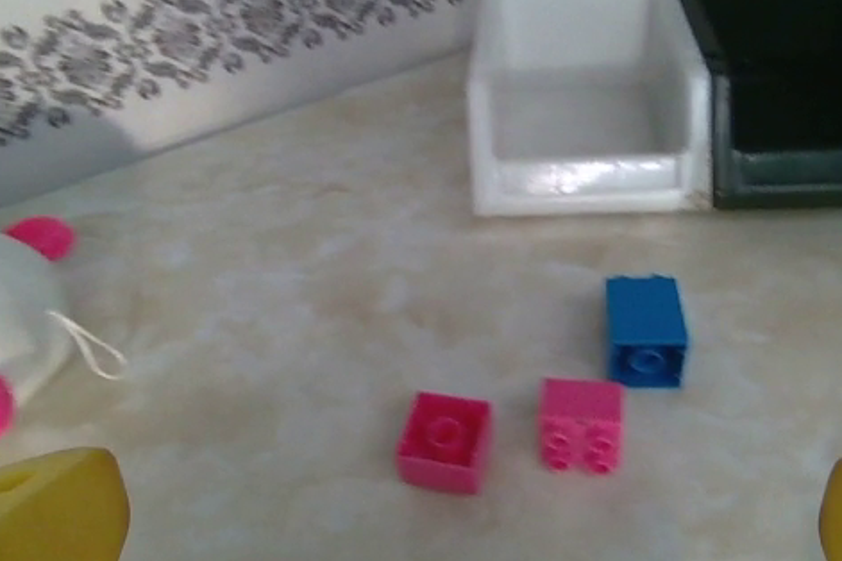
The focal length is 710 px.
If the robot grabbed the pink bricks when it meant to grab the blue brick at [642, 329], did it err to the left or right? left
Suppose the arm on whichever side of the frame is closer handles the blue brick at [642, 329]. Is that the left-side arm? no
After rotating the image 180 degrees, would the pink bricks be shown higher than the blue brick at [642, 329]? yes
